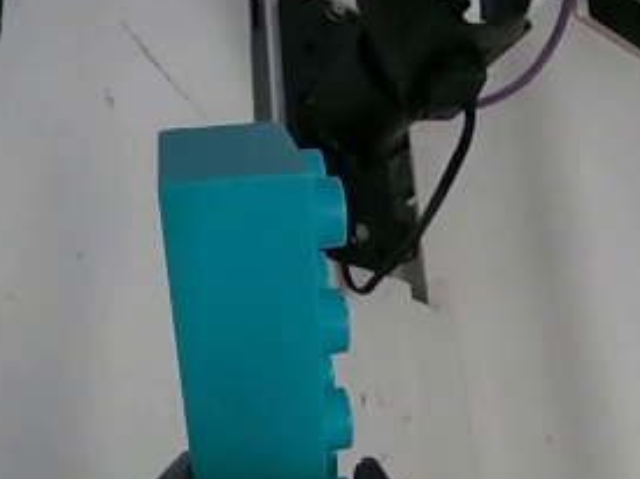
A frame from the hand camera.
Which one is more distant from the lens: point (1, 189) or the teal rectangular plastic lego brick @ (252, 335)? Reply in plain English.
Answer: Point (1, 189) is more distant.
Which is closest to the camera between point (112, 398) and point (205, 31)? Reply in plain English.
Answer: Point (112, 398), I think.
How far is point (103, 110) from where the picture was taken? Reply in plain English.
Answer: It's roughly 498 mm from the lens.
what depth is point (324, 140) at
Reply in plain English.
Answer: Point (324, 140) sits about 563 mm away.
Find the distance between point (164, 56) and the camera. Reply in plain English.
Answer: Looks like 542 mm.
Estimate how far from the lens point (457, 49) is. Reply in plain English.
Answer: Somewhere near 472 mm.
